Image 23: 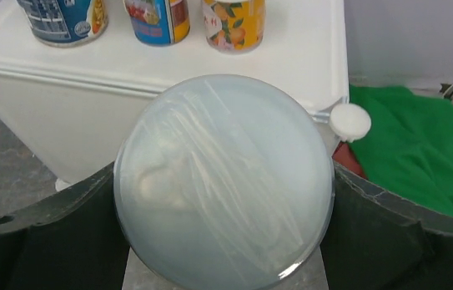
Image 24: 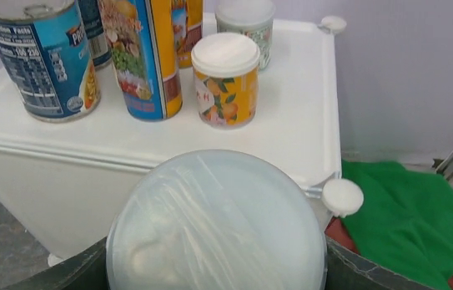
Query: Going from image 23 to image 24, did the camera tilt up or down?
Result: up
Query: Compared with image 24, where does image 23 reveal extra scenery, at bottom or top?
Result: bottom
